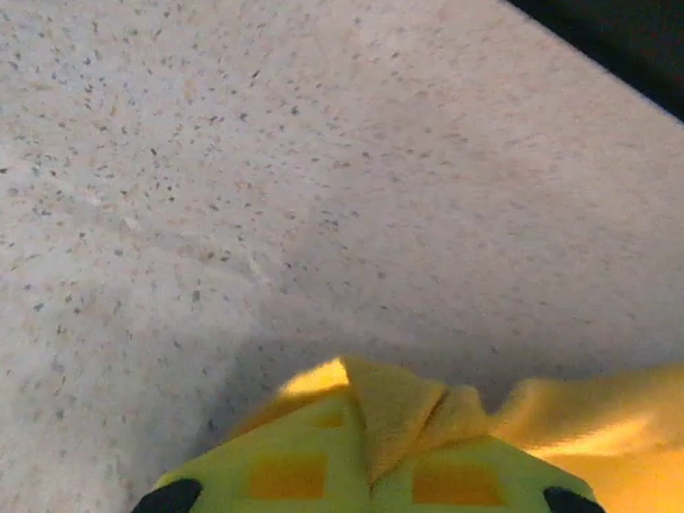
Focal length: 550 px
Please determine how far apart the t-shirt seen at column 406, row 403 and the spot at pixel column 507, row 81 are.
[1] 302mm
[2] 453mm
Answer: 1
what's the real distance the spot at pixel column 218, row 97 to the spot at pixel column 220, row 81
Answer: 8mm
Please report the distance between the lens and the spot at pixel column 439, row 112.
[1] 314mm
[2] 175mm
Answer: 1
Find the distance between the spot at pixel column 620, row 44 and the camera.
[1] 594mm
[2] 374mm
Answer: 2
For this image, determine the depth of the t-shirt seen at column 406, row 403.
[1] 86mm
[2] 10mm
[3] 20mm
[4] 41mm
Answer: 1
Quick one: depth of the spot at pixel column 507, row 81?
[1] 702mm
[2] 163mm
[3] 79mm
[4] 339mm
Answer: 4
